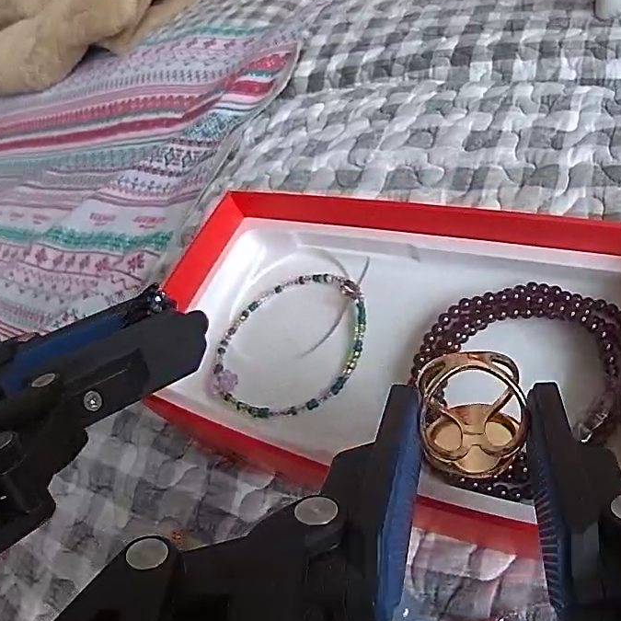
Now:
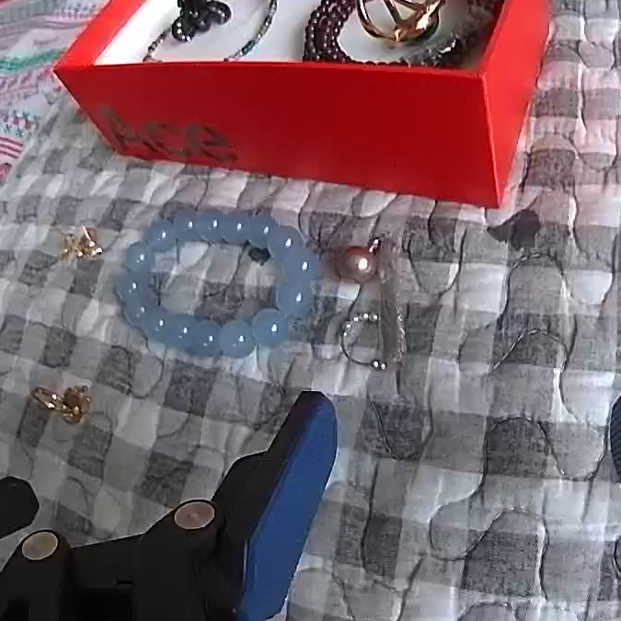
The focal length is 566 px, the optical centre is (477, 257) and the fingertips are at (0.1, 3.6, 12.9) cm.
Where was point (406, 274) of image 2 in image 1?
out of view
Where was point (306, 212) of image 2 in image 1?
[420, 568]
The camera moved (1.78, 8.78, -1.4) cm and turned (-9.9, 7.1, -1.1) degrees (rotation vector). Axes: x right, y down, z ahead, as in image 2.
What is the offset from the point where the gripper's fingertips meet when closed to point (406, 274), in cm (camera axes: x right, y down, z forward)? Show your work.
Match in image 1: out of view, so can't triangulate
Depth by eye ≈ 17.4 cm
Right of the camera = (x - centre x) * depth / focal length = (406 - 477) * 17.4 / 566 = -2.2 cm
Down from the camera = (y - centre y) * depth / focal length = (274 - 257) * 17.4 / 566 = 0.5 cm
From the fingertips = (right, down, depth) - fingertips = (-2.2, 0.5, 17.4) - (0.1, 3.6, 12.9) = (-2.3, -3.1, 4.5) cm
Would closing now pinch that exact spot? no
